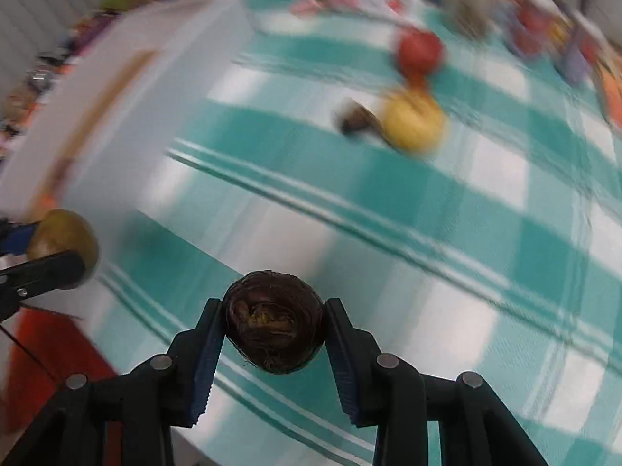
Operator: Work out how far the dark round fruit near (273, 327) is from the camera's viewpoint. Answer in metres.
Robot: about 0.107 metres
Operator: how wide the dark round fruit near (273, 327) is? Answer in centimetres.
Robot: about 3.8 centimetres
